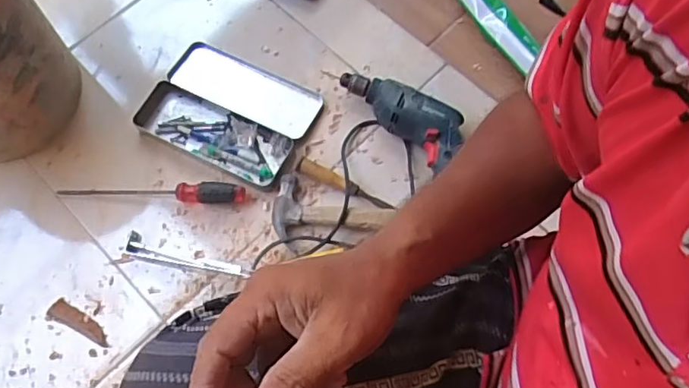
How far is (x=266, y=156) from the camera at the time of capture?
3.015ft

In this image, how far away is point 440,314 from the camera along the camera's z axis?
45.1 cm

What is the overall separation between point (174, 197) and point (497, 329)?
1.979ft

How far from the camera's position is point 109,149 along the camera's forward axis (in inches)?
35.99

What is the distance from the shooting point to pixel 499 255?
0.48m

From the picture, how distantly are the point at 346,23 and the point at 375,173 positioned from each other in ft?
0.96

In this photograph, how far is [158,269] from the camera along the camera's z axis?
852 millimetres

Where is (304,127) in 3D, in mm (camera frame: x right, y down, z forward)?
(-67, -112, 962)

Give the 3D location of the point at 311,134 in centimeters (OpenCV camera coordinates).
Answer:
(-5.4, -9.7, 93.2)

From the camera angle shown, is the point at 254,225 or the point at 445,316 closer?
the point at 445,316

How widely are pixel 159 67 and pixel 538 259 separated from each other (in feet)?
2.53

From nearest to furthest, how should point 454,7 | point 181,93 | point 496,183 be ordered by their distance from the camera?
point 496,183 → point 181,93 → point 454,7

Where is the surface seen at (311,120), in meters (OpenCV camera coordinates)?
(-0.057, -0.125, 0.962)

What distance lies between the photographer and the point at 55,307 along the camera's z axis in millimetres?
841

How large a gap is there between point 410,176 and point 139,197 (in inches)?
16.96

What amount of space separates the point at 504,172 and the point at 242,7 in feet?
2.43

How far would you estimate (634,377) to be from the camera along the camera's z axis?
0.29 meters

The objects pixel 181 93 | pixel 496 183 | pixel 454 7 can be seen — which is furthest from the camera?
pixel 454 7

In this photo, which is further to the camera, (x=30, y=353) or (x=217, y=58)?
(x=217, y=58)

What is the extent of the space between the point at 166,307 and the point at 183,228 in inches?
4.85

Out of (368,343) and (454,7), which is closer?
(368,343)

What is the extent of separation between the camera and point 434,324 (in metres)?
0.44

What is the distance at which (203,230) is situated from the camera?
2.908 ft
